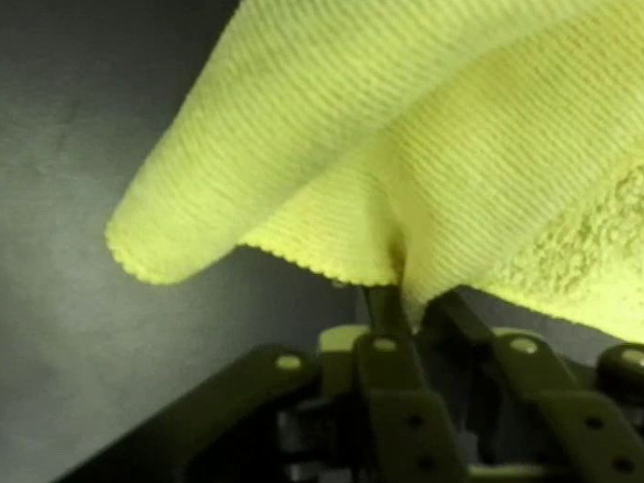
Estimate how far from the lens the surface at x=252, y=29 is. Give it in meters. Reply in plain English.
Seen from the camera, the surface at x=252, y=29 lies at a depth of 0.119 m.
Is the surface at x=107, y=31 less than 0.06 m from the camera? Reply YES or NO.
NO
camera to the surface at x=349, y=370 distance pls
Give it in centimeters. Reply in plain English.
Measured from the camera, the surface at x=349, y=370 is 12.6 cm away.
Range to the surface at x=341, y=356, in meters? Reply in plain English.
The surface at x=341, y=356 appears at a camera distance of 0.134 m.
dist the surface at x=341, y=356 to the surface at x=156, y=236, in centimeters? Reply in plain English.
The actual distance between the surface at x=341, y=356 and the surface at x=156, y=236 is close to 4.5 cm.
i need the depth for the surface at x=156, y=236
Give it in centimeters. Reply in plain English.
The distance from the camera to the surface at x=156, y=236 is 13.9 cm.
